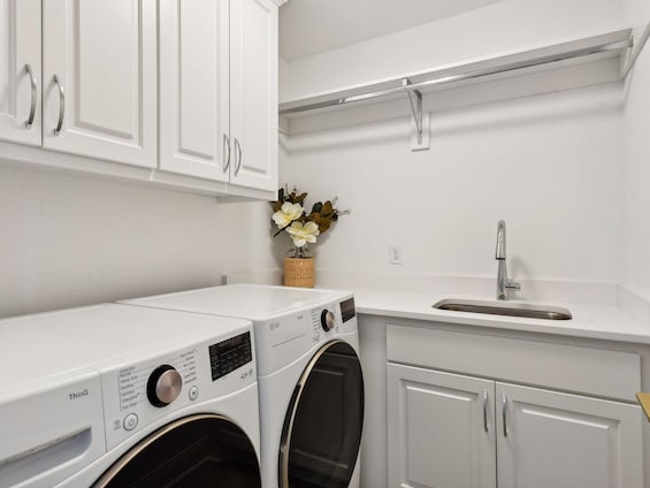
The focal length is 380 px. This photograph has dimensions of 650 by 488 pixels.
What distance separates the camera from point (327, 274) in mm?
2298

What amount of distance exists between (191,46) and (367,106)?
112 centimetres

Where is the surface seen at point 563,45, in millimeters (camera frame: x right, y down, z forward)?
(906, -756, 1474)

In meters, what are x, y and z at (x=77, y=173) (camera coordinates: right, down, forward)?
(-0.74, -0.21, 1.11)

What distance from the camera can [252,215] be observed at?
2094 millimetres

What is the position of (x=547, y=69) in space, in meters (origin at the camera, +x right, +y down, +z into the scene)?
(1.00, -0.78, 1.74)

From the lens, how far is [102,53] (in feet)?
3.32

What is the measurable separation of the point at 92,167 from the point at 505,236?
168 centimetres

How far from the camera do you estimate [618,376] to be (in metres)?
1.21

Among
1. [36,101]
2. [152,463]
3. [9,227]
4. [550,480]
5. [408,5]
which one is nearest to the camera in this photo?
[152,463]

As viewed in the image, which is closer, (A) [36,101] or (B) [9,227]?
(A) [36,101]

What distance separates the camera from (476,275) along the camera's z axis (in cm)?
190

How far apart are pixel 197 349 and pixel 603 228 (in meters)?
1.74

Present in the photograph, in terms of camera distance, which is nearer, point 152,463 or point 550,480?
point 152,463

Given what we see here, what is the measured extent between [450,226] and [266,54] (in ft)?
3.99

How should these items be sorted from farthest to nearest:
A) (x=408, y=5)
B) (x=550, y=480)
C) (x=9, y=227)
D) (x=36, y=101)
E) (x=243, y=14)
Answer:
(x=408, y=5), (x=243, y=14), (x=550, y=480), (x=9, y=227), (x=36, y=101)

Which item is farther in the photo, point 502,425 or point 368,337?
point 368,337

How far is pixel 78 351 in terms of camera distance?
715 mm

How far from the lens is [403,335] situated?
5.01ft

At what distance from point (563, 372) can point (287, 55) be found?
7.14 feet

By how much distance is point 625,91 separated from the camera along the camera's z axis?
1.59 metres

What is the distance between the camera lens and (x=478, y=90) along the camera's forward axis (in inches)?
74.2

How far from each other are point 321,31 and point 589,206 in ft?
5.25
